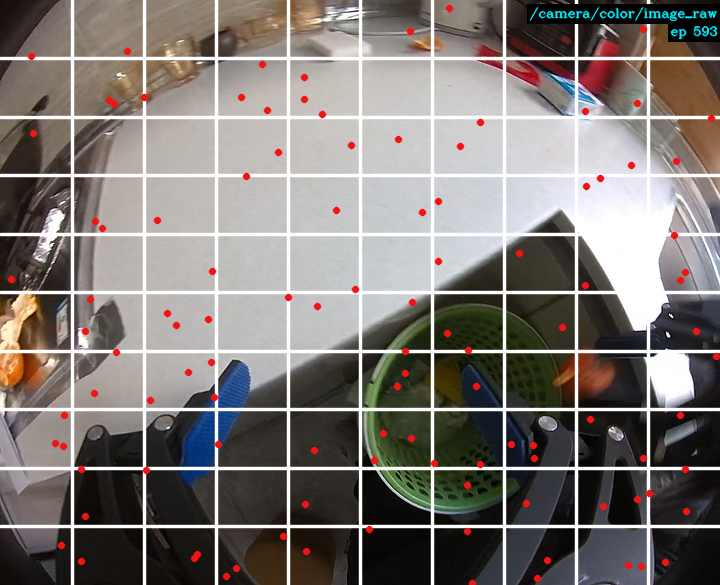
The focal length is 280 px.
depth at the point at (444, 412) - 45.4 cm
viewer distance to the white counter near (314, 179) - 20.3 cm
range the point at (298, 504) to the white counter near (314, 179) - 112.1 cm
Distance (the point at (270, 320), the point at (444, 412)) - 41.1 cm
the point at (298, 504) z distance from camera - 82.8 cm
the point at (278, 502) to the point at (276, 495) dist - 3.7 cm
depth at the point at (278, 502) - 82.9 cm
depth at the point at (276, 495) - 84.1 cm
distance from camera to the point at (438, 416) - 45.4 cm
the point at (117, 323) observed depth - 16.8 cm
